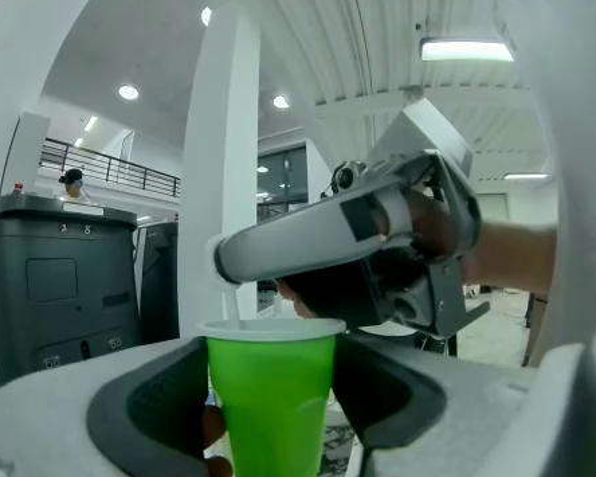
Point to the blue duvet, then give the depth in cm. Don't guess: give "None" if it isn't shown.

None

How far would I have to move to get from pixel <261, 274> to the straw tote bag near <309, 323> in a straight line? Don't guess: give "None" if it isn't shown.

None

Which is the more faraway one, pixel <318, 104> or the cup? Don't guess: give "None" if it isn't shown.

pixel <318, 104>

